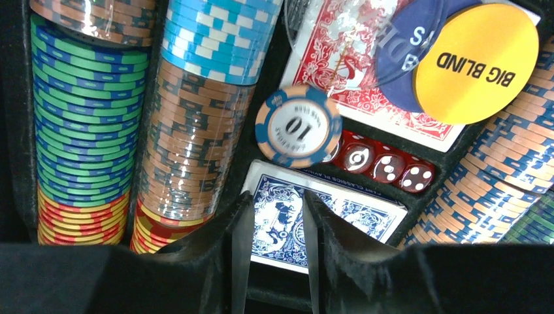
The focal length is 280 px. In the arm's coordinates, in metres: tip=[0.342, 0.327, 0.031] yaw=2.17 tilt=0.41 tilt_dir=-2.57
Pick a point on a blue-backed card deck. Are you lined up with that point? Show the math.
Blue-backed card deck: at (277, 184)
Where the gripper would land: (278, 194)
Offset right in the picture ~ 0.000 m
Offset up in the picture ~ 0.006 m
Picture right, in the arm's axes = (cos(yaw), sin(yaw)) = (cos(2.17), sin(2.17)) = (-0.564, 0.826)
Picture up, in the arm's axes = (-sin(yaw), cos(yaw)) = (-0.826, -0.564)
Move = offset right * picture right + offset up * picture up = 0.000 * (-0.564, 0.826) + 0.006 * (-0.826, -0.564) = (-0.005, -0.003) m
Goal = tip + move = (0.342, 0.327) + (-0.005, -0.003) = (0.337, 0.324) m
Distance to move = sqrt((-0.005)**2 + (-0.003)**2) = 0.006 m
Lined up (within 0.02 m)? 0.006 < 0.02, so yes
